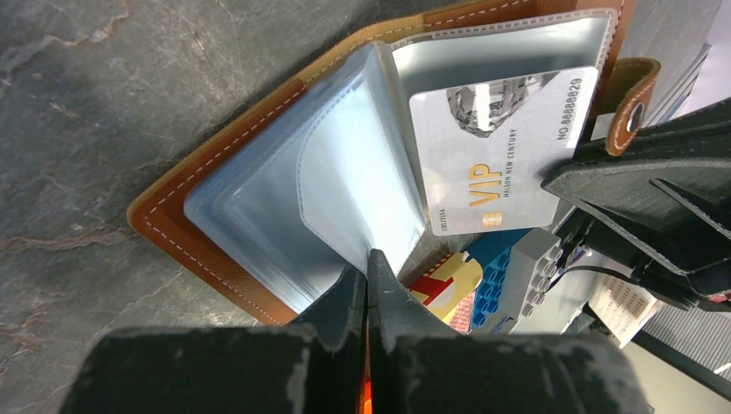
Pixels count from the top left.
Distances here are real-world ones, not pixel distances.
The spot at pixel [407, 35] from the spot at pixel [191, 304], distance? Roughly 108 mm
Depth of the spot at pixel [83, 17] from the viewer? Roughly 71 mm
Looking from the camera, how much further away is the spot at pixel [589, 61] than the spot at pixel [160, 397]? Roughly 79 mm
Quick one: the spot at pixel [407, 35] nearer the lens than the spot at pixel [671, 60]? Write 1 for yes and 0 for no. 1
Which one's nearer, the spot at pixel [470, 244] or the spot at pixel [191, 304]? The spot at pixel [191, 304]
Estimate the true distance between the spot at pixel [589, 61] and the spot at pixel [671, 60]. Roughly 399 mm
